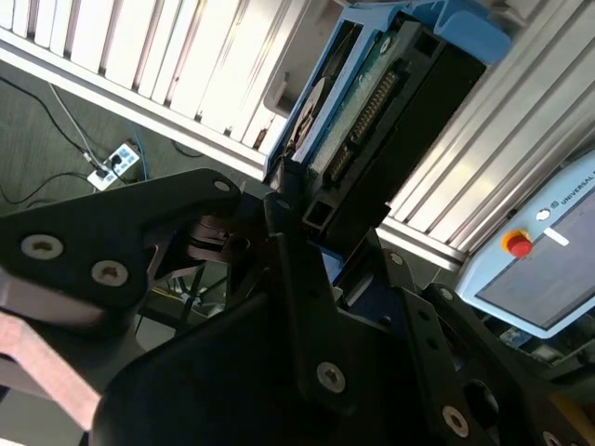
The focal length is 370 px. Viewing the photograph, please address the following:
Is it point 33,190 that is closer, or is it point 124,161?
point 124,161

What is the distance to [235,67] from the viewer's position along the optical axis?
427 millimetres

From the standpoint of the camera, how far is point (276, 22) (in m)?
0.401

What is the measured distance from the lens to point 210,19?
401mm

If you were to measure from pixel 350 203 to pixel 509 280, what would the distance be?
0.535 m

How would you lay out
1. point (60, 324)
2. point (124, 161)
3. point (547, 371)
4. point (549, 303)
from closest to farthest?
point (60, 324) → point (549, 303) → point (124, 161) → point (547, 371)

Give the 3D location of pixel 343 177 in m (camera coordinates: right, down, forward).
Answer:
(0.016, -0.014, 0.121)

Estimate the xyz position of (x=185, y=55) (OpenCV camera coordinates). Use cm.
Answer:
(-12.7, -19.1, 42.1)

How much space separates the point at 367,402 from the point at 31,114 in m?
1.624

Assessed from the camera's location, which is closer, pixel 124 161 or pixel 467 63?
pixel 467 63

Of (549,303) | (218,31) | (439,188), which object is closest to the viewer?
(218,31)

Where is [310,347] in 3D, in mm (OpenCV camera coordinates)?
(3, 23, 68)

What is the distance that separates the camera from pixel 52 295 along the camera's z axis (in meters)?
0.061

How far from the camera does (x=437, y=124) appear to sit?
0.108 meters

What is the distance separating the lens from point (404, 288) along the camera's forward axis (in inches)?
4.38

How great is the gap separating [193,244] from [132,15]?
0.402 meters

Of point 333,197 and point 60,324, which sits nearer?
point 60,324

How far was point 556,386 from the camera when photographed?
2006 mm

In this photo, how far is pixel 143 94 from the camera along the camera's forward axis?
0.443 metres

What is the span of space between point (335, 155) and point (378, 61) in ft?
0.110

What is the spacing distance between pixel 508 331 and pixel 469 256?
1.385m

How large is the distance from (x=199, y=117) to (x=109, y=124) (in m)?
1.042

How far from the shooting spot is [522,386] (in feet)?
0.293
